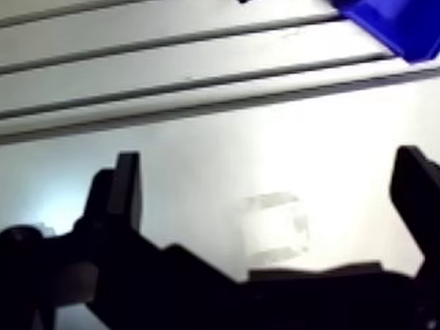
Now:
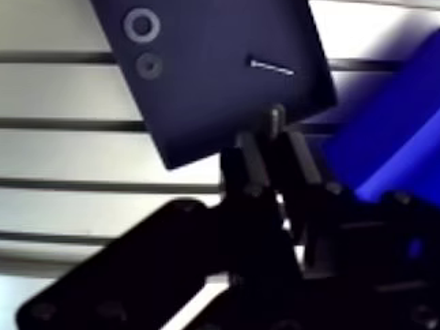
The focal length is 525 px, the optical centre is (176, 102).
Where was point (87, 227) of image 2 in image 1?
[188, 73]
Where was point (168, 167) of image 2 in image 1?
[241, 1]
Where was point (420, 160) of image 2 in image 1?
out of view
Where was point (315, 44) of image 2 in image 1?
out of view
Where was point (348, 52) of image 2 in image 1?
out of view
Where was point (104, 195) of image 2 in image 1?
[197, 43]
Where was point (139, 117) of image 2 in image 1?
out of view
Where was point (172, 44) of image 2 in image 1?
out of view
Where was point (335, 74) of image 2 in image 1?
out of view
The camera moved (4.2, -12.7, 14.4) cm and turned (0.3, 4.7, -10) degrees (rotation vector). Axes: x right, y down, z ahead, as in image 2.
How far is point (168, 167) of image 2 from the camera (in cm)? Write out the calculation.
Match in image 1: (241, 1)
Lens distortion: small
With the camera's turn undone = (241, 1) rotated by (-0.3, -4.7, 10) degrees = (214, 14)
Disparity in y = 14 - 167 = -153 px
Pixels from centre = 14 - 102 = -88 px
Depth = (focal length × move down - pixels from centre × move ahead) / disparity = (525 × (-12.7) - (-88) × 14.4) / (-153) = (-6667.5 - (-1267.2)) / (-153) = -5400.3 / (-153) = 35.3 cm
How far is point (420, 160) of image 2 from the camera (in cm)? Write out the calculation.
Match in image 1: out of view, so can't triangulate
Depth ≈ 38.9 cm
